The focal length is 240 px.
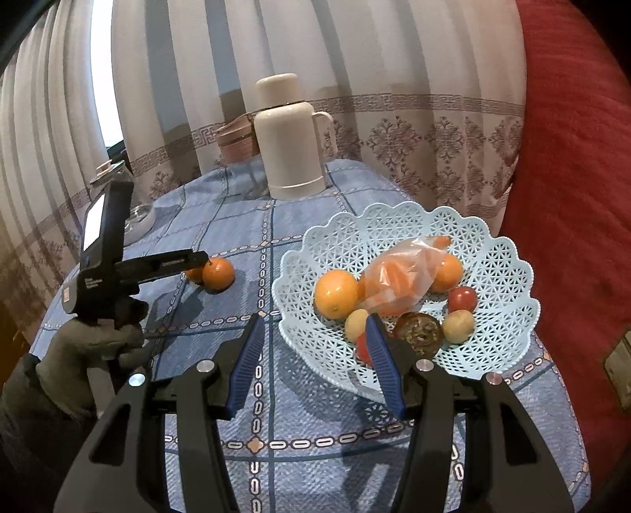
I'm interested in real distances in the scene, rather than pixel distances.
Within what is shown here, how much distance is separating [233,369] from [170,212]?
0.608 meters

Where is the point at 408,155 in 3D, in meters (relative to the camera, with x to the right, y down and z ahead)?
(0.305, -0.328, 0.681)

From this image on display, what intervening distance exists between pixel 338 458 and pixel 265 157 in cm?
46.9

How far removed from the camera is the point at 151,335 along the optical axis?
231mm

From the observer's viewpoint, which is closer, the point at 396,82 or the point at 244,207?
the point at 244,207

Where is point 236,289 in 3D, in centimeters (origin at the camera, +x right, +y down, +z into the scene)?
(-9.0, 3.7, 27.3)

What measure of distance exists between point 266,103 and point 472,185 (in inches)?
29.53

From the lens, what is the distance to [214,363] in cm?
7.7

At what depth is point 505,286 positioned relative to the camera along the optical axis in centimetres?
16.1

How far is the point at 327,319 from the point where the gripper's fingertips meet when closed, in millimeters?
75

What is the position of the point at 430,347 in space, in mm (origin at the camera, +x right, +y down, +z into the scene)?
(86, 65, 154)

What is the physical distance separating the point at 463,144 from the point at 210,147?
2.428ft

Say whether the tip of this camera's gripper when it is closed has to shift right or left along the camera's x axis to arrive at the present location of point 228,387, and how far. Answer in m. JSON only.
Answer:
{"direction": "left", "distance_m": 0.030}

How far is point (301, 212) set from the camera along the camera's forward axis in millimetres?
390

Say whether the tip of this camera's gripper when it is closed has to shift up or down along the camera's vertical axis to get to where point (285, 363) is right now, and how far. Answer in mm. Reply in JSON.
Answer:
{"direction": "down", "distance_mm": 49}

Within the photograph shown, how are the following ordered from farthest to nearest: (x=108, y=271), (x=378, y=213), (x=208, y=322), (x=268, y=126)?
(x=268, y=126)
(x=378, y=213)
(x=208, y=322)
(x=108, y=271)

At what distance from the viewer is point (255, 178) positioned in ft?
1.645

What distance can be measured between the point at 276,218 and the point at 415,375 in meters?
0.347

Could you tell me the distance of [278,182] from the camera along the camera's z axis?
45.4cm

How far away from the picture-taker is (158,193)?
2.023ft

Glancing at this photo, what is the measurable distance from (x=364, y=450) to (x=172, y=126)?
0.802 m

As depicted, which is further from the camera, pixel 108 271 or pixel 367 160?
pixel 367 160

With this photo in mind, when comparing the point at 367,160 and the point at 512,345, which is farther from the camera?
the point at 367,160

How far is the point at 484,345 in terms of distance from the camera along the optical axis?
14.1 centimetres

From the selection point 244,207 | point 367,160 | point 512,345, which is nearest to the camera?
point 512,345

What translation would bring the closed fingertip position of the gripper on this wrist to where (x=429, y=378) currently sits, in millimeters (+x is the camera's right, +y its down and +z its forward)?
(38, 4, -62)

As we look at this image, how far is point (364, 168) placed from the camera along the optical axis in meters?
0.545
